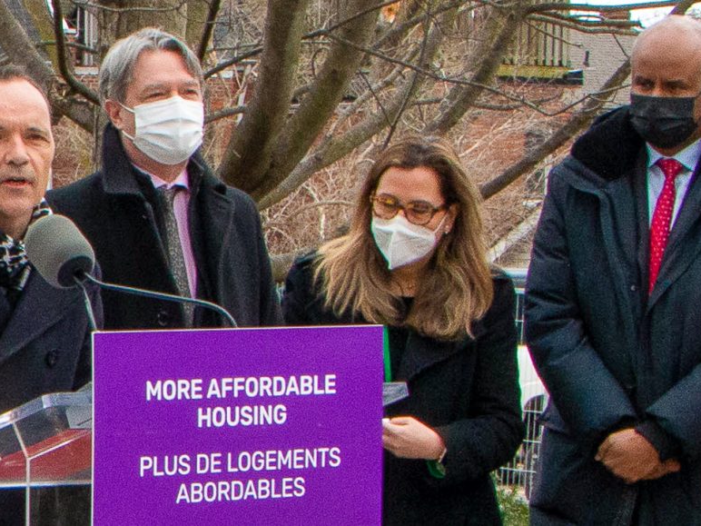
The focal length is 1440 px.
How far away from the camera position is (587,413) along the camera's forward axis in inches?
154

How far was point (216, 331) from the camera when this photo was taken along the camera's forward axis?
2.52m

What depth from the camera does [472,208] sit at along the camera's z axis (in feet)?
13.8

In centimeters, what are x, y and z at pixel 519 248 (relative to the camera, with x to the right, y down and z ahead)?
(289, -25, 2461)

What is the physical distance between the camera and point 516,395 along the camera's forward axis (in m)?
4.07

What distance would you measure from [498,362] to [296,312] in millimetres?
612

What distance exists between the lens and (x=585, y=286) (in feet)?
13.4

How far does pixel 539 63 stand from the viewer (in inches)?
745

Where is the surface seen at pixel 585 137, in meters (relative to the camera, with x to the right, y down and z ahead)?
(0.68, -0.37, 4.21)

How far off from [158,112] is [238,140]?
225 centimetres

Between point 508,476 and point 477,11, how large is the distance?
343cm

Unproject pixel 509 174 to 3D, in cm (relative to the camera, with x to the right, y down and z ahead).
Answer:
(75, -42, 684)

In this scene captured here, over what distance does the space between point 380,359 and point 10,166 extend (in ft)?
3.45

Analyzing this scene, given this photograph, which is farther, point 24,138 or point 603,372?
point 603,372

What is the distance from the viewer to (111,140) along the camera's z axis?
388 centimetres

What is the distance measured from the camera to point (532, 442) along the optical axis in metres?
6.64

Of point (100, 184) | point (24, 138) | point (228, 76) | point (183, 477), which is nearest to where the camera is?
point (183, 477)

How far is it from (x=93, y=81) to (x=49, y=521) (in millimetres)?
14273

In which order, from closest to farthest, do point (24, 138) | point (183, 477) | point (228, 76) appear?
point (183, 477), point (24, 138), point (228, 76)

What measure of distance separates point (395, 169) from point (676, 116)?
2.63 ft

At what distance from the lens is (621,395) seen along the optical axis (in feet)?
12.9

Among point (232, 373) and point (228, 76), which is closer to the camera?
point (232, 373)

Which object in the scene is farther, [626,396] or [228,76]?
[228,76]
